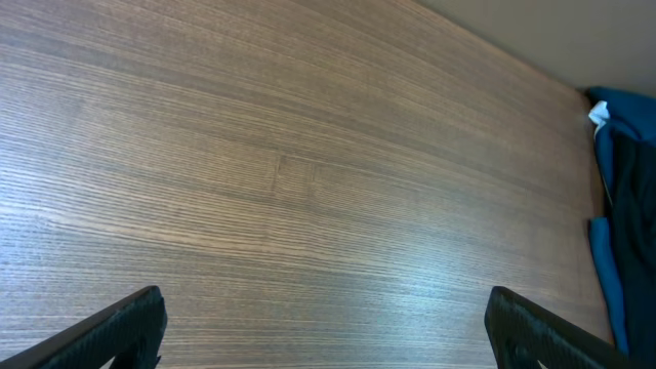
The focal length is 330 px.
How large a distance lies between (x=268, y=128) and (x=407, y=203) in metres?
0.175

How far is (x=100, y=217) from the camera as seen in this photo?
0.247 m

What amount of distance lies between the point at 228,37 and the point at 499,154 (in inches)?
15.20

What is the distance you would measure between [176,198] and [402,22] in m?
0.367

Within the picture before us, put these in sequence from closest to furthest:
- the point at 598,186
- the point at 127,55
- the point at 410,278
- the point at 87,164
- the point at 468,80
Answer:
the point at 87,164 < the point at 127,55 < the point at 410,278 < the point at 468,80 < the point at 598,186

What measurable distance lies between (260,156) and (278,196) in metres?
0.041

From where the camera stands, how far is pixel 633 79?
0.576 meters

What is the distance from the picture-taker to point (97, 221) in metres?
0.245

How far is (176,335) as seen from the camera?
0.820 feet

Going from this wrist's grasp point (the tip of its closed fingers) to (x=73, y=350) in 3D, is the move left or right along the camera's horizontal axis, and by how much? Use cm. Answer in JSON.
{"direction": "left", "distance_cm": 4.7}

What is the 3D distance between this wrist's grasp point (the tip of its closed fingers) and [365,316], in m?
0.247

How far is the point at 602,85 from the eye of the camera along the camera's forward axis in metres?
0.605

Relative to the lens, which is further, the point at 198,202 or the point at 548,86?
the point at 548,86

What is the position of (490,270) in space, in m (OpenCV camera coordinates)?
(0.200, 0.105, 0.409)

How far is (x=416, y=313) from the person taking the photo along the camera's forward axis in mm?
348

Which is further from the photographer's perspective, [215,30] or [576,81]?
[576,81]

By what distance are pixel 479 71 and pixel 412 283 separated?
13.39 inches

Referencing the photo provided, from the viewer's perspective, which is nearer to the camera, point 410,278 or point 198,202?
point 198,202

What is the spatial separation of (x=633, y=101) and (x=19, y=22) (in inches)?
33.80

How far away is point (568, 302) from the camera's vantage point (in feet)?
1.515

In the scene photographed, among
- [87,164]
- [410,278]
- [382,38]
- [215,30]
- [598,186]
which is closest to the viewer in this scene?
[87,164]

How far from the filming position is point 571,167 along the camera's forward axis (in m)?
0.549

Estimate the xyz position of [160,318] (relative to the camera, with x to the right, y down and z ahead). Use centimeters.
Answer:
(-4.8, 3.8, 9.3)

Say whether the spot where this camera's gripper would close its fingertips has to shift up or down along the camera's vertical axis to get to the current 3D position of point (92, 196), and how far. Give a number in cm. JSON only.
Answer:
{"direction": "up", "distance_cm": 2.5}

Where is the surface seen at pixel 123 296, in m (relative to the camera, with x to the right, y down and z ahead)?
(-0.150, 0.082, 0.241)

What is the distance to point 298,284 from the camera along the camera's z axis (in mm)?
300

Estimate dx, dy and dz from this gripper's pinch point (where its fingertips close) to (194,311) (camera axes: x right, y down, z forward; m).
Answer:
(-0.104, 0.065, 0.164)
